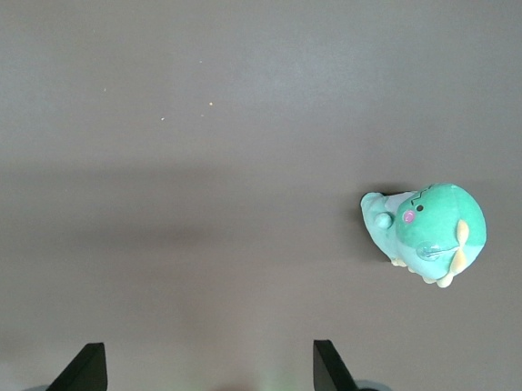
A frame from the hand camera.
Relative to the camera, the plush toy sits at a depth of 43.3 centimetres.
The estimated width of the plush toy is 15.6 centimetres.
